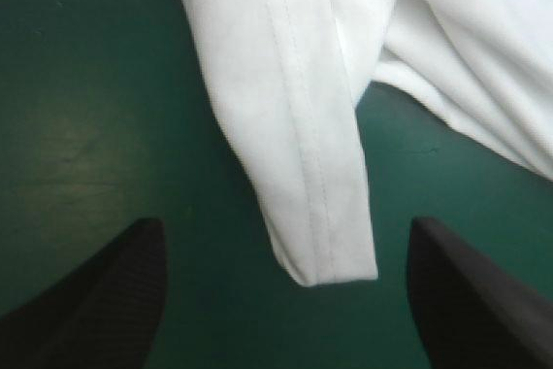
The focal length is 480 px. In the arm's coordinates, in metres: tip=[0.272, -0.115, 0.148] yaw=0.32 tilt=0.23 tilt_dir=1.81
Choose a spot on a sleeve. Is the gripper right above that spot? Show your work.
Sleeve: pixel (312, 198)
Going straight down, the gripper lands at: (287, 199)
Offset right in the image ~ 0.009 m
Offset up in the image ~ 0.000 m
Image right, in the arm's axes = (cos(yaw), sin(yaw)) = (cos(0.32), sin(0.32)) = (0.949, 0.315)
Image up, in the arm's axes = (-sin(yaw), cos(yaw)) = (-0.315, 0.949)
Move = offset right * image right + offset up * image up = 0.009 * (0.949, 0.315) + 0.000 * (-0.315, 0.949) = (0.009, 0.003) m
New position = tip + move = (0.272, -0.115) + (0.009, 0.003) = (0.281, -0.112) m
Distance to move = sqrt(0.009**2 + 0.003**2) = 0.009 m
Lined up (within 0.02 m)? 0.009 < 0.02, so yes
